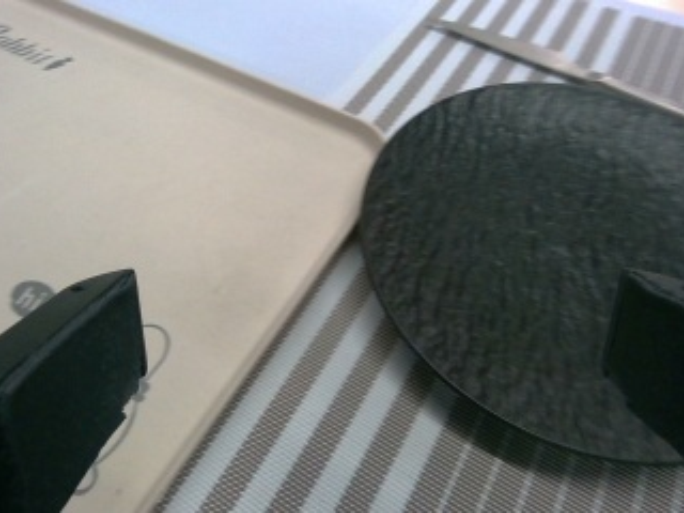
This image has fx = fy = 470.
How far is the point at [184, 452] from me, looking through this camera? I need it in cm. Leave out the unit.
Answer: 18.6
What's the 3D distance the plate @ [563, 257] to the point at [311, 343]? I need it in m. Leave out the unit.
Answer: 0.130
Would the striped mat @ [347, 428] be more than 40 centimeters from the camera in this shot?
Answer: No
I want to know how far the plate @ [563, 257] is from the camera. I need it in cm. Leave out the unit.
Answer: 23.0
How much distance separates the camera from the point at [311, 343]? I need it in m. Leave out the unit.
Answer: 0.217
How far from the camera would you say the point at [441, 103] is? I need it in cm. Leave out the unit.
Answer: 26.8
